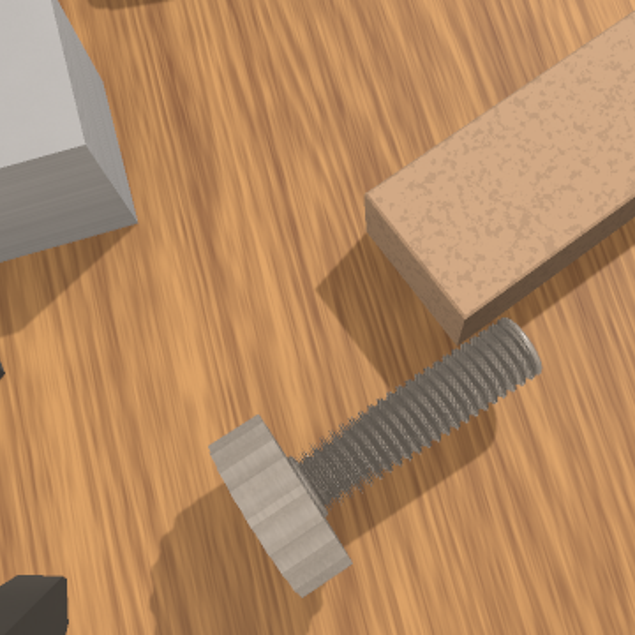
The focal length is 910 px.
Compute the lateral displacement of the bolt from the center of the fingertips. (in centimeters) 0.2 cm left
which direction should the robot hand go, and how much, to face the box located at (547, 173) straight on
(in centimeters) 5.2 cm right, 6.2 cm up
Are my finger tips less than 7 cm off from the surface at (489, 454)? no
